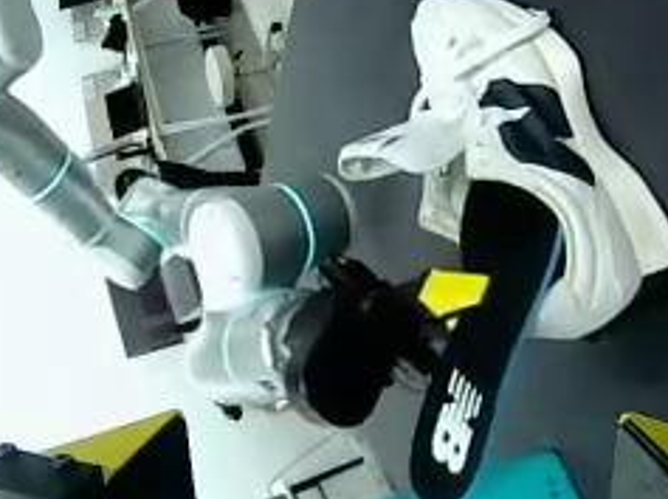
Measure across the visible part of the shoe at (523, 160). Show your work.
Real size: about 20.9 cm
Endpoints: (424, 78), (656, 271)
Size in pixels = sqrt((656 - 424)^2 + (271 - 78)^2) = 302 px
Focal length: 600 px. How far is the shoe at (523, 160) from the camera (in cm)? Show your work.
Depth = focal length * real size / size in pixels = 600 * 20.9 / 302 = 41.5 cm
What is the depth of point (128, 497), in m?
0.07
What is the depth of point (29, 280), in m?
3.10
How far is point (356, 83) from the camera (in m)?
0.71
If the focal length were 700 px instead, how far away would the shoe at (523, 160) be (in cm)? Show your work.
Depth = focal length * real size / size in pixels = 700 * 20.9 / 302 = 48.4 cm
